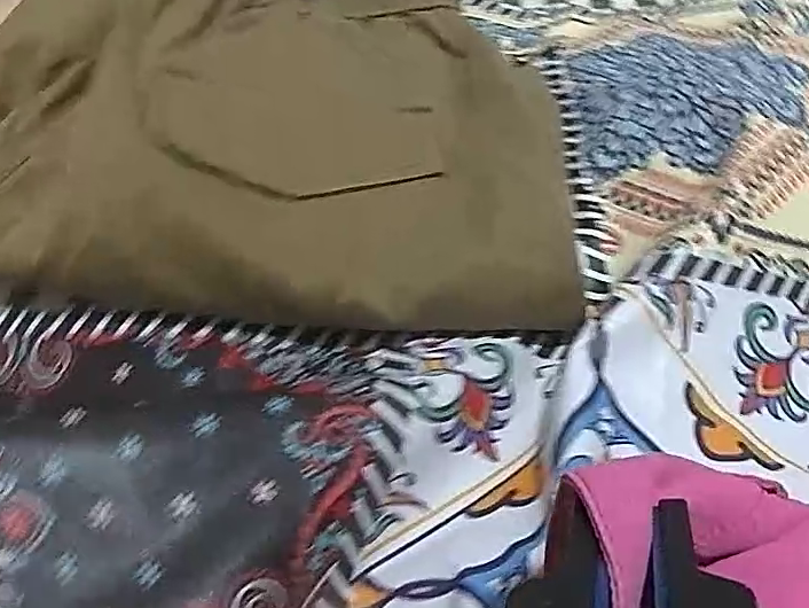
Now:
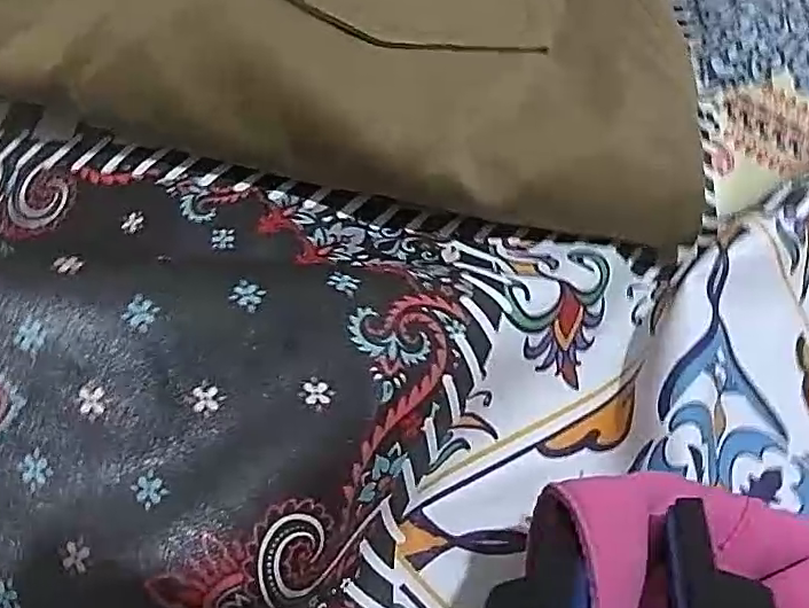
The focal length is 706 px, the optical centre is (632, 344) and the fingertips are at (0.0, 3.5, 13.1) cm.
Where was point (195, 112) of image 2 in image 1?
[156, 281]
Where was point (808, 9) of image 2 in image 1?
[679, 86]
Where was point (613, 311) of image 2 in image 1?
[523, 391]
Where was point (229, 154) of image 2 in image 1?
[188, 308]
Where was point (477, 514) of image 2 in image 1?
[412, 570]
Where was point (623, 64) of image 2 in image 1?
[500, 180]
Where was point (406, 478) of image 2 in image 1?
[348, 548]
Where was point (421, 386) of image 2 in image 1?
[344, 477]
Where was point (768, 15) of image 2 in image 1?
[642, 100]
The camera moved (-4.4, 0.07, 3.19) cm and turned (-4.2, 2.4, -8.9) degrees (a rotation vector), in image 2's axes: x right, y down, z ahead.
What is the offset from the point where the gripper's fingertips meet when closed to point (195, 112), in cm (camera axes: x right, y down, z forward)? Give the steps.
In image 1: (156, 281)
Lens distortion: too large to triangulate
Estimated depth: about 14.5 cm
Right of the camera: about -11.0 cm
Down from the camera: about -5.8 cm
Offset = (right, down, depth) - fingertips = (-11.0, -5.8, 14.5) - (0.0, 3.5, 13.1) = (-11.0, -9.3, 1.4) cm
Is that point where the fingertips would close? no
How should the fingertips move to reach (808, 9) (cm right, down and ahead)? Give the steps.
In image 1: (679, 86)
Lens distortion: too large to triangulate
Estimated depth: about 28.1 cm
Right of the camera: about 7.8 cm
Down from the camera: about -14.8 cm
Offset = (right, down, depth) - fingertips = (7.8, -14.8, 28.1) - (0.0, 3.5, 13.1) = (7.8, -18.3, 15.0) cm
Is that point where the fingertips would close? no
